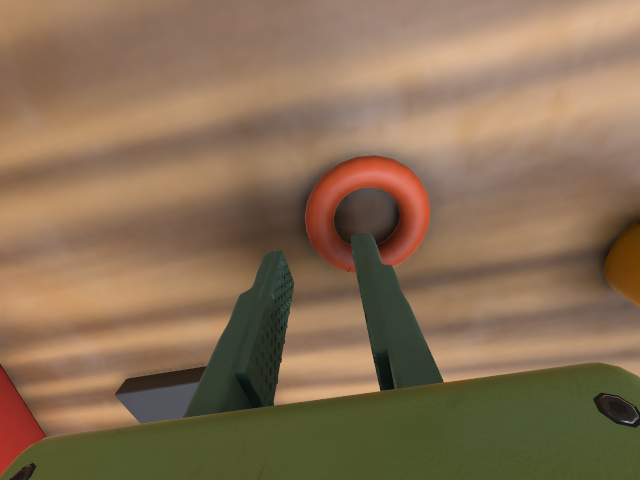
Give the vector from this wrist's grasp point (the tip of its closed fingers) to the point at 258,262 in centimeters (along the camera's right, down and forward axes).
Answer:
(-4.0, 0.9, 1.8)

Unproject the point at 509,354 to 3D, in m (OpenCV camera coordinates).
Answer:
(0.143, 0.086, 0.194)

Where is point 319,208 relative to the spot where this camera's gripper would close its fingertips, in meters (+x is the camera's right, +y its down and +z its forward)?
(-0.001, -0.021, -0.014)

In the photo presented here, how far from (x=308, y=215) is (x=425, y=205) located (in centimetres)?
6.0

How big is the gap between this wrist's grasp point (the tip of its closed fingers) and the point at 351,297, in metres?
0.048

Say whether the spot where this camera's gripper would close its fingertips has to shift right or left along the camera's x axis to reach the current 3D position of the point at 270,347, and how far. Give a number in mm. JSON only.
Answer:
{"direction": "left", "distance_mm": 18}

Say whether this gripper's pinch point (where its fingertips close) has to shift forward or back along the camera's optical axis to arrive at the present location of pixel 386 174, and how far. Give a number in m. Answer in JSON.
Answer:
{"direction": "back", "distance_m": 0.022}

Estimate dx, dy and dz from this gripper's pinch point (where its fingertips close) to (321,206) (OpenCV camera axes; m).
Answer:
(0.000, -0.022, -0.015)

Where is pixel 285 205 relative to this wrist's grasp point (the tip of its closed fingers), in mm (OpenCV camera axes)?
(-20, -25, 1)

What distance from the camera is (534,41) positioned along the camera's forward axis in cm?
11.2

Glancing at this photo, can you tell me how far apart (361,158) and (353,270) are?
62 mm

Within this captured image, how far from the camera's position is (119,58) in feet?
0.386

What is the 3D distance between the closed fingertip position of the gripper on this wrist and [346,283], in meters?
0.037

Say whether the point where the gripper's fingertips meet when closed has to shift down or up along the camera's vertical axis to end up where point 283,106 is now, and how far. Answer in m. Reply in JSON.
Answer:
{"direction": "up", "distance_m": 0.070}

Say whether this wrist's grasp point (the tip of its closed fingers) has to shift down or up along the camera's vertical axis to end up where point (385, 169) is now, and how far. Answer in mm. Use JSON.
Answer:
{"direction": "up", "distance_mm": 39}

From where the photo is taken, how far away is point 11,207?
151mm

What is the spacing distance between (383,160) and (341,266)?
61mm

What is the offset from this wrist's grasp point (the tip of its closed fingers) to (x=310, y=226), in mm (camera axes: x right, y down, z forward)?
(-6, -13, -8)

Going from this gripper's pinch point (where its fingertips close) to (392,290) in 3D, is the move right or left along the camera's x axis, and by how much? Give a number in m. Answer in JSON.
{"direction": "right", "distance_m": 0.023}

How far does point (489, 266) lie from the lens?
161 mm
